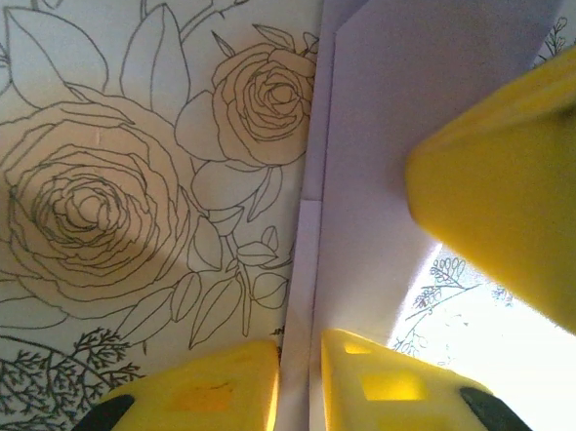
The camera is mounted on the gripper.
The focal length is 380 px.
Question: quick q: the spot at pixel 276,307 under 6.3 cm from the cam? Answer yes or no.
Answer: No

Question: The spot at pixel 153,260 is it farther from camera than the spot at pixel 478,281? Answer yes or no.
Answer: No

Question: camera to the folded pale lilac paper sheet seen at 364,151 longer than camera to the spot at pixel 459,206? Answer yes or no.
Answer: Yes

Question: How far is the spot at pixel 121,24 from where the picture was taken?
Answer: 7 cm

